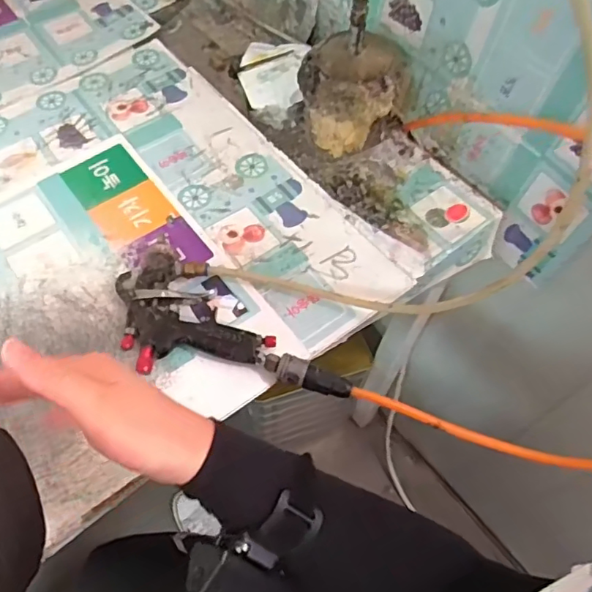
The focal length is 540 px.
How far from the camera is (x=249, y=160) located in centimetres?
66.7

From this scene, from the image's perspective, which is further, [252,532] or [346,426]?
[346,426]

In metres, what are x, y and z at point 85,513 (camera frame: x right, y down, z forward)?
(-0.182, 0.188, 0.449)

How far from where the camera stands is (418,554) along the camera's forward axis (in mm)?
391

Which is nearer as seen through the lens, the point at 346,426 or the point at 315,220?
the point at 315,220

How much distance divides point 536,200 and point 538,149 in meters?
0.060

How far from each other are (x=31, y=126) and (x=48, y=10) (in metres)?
0.264

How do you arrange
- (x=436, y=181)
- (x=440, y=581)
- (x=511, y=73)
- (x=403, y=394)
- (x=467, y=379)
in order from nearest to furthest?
(x=440, y=581) → (x=511, y=73) → (x=436, y=181) → (x=467, y=379) → (x=403, y=394)

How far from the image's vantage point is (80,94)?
0.716 metres

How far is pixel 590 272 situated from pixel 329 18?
0.458 meters

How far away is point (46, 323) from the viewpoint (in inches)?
21.22

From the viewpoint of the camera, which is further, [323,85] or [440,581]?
[323,85]

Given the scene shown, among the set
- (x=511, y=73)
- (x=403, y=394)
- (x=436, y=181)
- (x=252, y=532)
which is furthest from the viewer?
(x=403, y=394)

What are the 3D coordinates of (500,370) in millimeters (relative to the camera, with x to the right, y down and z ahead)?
(320, 119, 876)

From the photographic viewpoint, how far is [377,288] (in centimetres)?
57.1

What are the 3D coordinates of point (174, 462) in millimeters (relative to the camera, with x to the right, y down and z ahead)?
(-72, 98, 309)

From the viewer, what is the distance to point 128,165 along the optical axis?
65.3 cm

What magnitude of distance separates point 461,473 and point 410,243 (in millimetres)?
742

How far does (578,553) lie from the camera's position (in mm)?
1030

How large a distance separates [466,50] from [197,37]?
1.339ft

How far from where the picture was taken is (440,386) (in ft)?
3.259

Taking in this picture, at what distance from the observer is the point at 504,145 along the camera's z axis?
24.79 inches

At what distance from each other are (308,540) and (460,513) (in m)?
1.009
